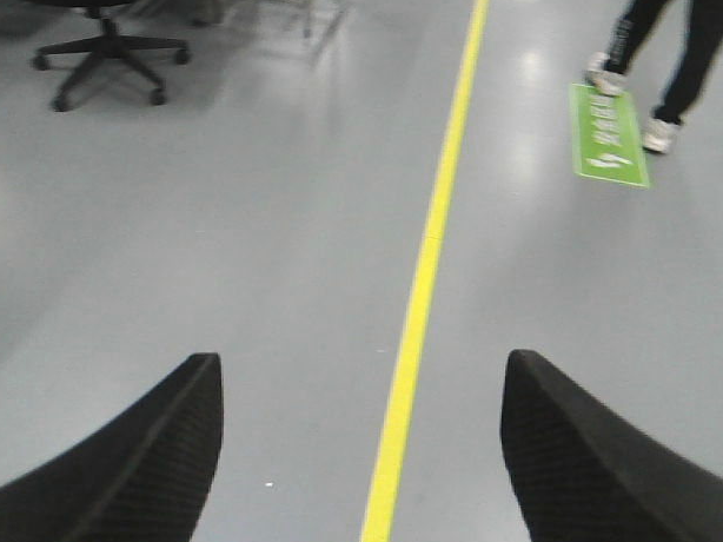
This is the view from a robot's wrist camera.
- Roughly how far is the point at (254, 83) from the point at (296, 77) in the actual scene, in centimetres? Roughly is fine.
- Looks like 19 cm.
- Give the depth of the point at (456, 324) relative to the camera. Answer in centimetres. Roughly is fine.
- Looks like 160 cm.
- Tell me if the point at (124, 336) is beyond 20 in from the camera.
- Yep
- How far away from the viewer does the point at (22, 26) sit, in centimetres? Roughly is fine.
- Roughly 268 cm.
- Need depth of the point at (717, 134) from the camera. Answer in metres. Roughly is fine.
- The depth is 2.42 m.
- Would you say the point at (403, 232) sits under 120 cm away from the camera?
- Nope
